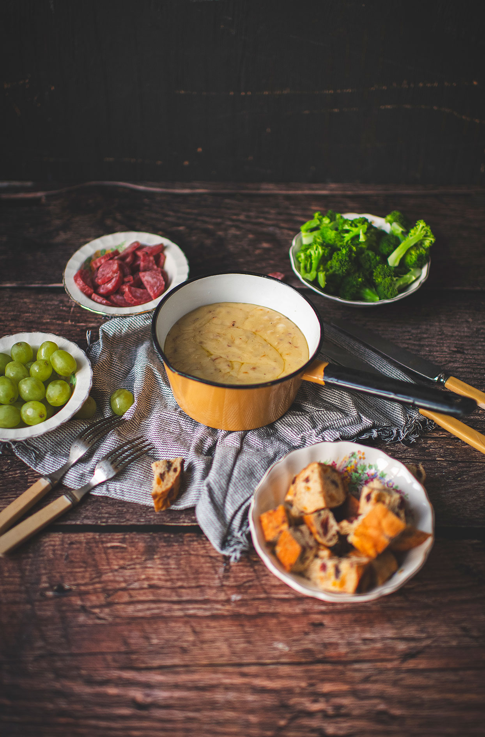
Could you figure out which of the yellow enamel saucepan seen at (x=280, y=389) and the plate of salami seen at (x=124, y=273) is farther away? plate of salami
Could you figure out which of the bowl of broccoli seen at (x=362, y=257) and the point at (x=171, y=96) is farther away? point at (x=171, y=96)
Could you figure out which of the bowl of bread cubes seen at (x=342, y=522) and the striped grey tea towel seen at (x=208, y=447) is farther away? striped grey tea towel
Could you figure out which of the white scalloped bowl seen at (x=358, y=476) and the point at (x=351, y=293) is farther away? point at (x=351, y=293)
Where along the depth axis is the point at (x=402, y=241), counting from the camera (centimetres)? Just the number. 72.1
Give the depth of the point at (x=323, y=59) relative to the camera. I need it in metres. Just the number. 0.818
